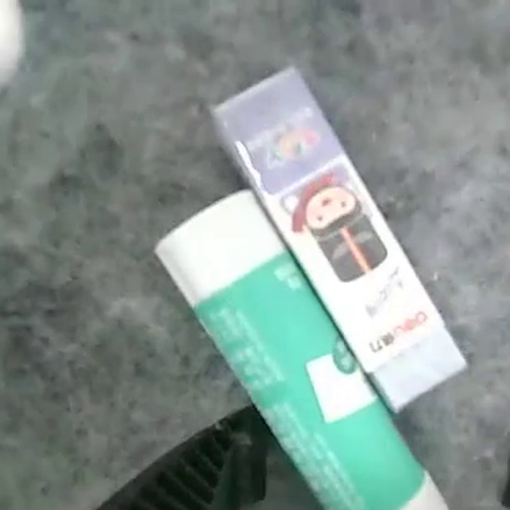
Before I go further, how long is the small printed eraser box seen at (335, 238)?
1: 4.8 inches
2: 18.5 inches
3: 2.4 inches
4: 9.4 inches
3

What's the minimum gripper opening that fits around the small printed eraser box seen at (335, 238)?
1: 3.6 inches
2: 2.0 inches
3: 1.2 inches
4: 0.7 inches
4

